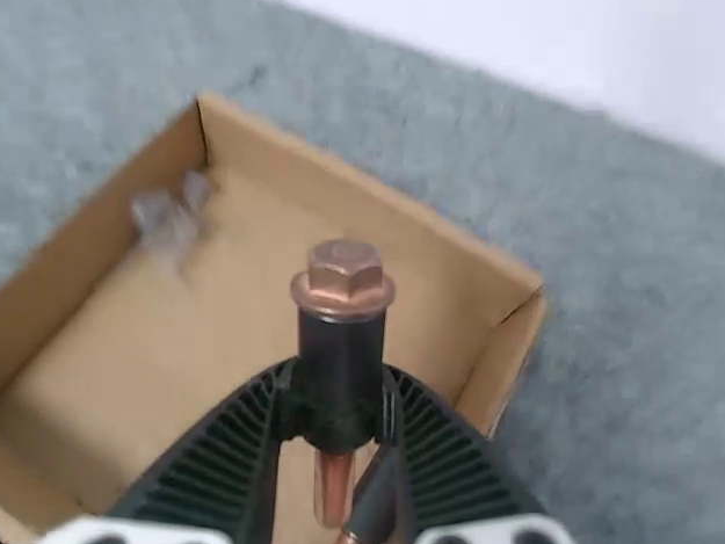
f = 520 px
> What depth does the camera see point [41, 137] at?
25.3 cm
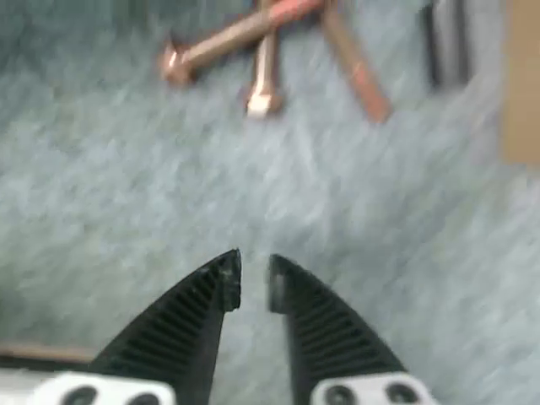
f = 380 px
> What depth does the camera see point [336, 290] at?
19.7 cm
